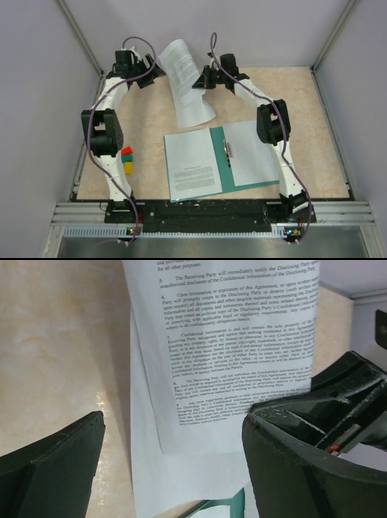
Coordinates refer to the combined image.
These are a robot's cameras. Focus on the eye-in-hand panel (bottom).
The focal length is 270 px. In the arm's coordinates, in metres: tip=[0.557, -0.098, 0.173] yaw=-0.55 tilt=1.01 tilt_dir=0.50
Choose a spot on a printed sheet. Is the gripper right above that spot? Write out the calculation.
Printed sheet: at (231, 331)
Spot straight below the gripper: (76, 399)
Offset right in the image ~ 0.090 m
Offset up in the image ~ 0.063 m
Image right, in the arm's axes = (cos(yaw), sin(yaw)) = (cos(-0.55), sin(-0.55)) = (0.853, -0.523)
Image up, in the arm's axes = (-sin(yaw), cos(yaw)) = (0.523, 0.853)
Move = offset right * image right + offset up * image up = 0.090 * (0.853, -0.523) + 0.063 * (0.523, 0.853) = (0.110, 0.007) m
New position = tip + move = (0.557, -0.098) + (0.110, 0.007) = (0.667, -0.091) m
Length of the move = sqrt(0.110**2 + 0.007**2) = 0.110 m
Lined up (within 0.02 m)? 0.110 >= 0.02, so no
